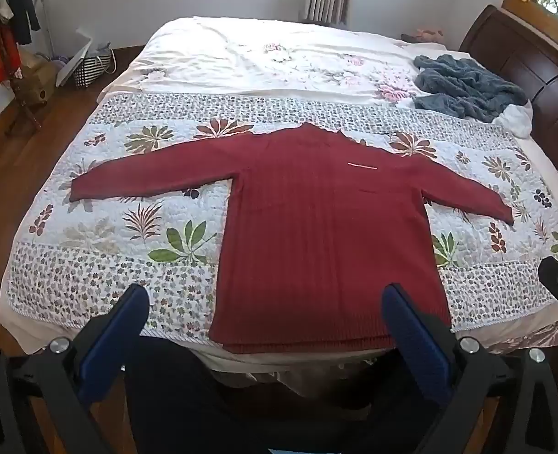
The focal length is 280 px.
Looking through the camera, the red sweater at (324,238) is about 577 mm away.
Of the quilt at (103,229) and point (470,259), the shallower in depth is the quilt at (103,229).
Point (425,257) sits 573 mm from the camera.
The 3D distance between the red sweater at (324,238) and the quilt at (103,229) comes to 464 mm.
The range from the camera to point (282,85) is 955 mm.
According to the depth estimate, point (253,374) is 608 mm from the camera.
